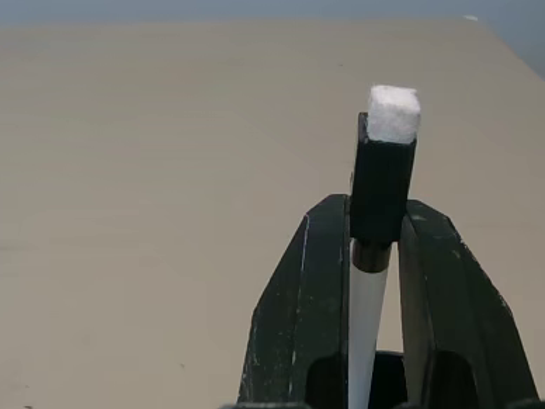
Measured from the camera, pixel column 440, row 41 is 851 millimeters away.
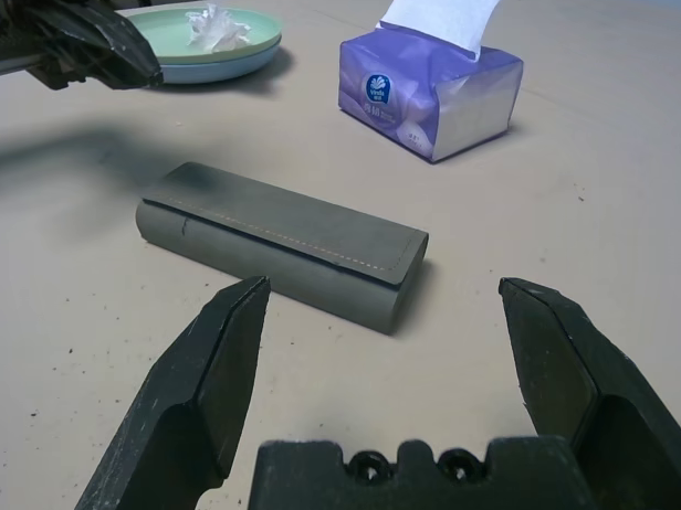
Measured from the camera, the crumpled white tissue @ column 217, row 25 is 390 millimeters away.
